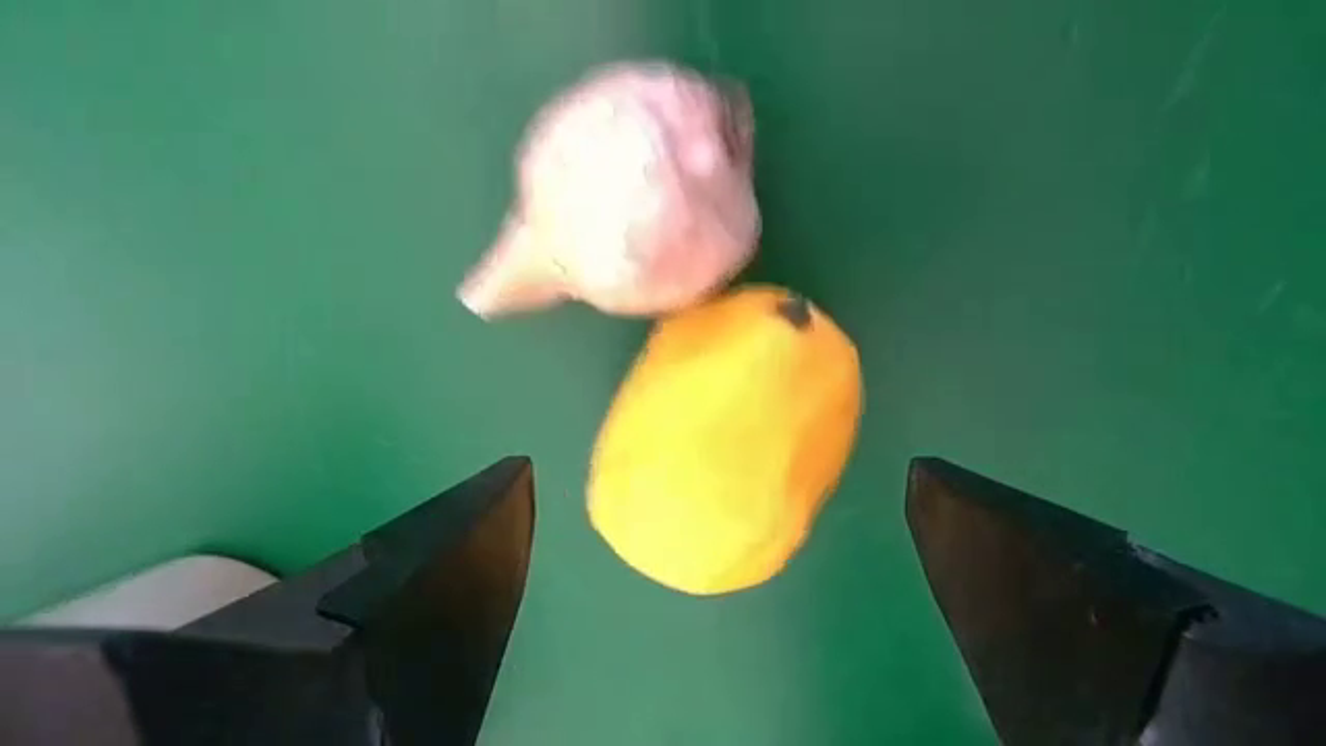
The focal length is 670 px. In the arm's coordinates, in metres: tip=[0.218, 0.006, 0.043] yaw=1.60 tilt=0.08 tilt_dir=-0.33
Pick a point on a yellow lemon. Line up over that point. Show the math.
Yellow lemon: pixel (726, 440)
Going straight down, the gripper lands at: (728, 473)
Offset right in the picture ≈ -0.001 m
Offset up in the picture ≈ 0.005 m
Picture right, in the arm's axes = (cos(yaw), sin(yaw)) = (cos(1.60), sin(1.60)) = (-0.029, 1.000)
Picture up, in the arm's axes = (-sin(yaw), cos(yaw)) = (-1.000, -0.029)
Move = offset right × picture right + offset up × picture up = -0.001 × (-0.029, 1.000) + 0.005 × (-1.000, -0.029) = (-0.005, -0.001) m
Goal = tip + move = (0.218, 0.006) + (-0.005, -0.001) = (0.213, 0.005) m
Length of the move = √((-0.005)² + (-0.001)²) = 0.005 m
Lined up already (within 0.02 m)? 0.005 < 0.02, so yes
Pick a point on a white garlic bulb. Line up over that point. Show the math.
White garlic bulb: pixel (622, 197)
Going straight down, the gripper lands at: (728, 473)
Offset right in the picture ≈ -0.018 m
Offset up in the picture ≈ 0.045 m
Picture right, in the arm's axes = (cos(yaw), sin(yaw)) = (cos(1.60), sin(1.60)) = (-0.029, 1.000)
Picture up, in the arm's axes = (-sin(yaw), cos(yaw)) = (-1.000, -0.029)
Move = offset right × picture right + offset up × picture up = -0.018 × (-0.029, 1.000) + 0.045 × (-1.000, -0.029) = (-0.044, -0.019) m
Goal = tip + move = (0.218, 0.006) + (-0.044, -0.019) = (0.174, -0.013) m
Length of the move = √((-0.044)² + (-0.019)²) = 0.048 m
Lined up already (within 0.02 m)? 0.048 ≥ 0.02, so no
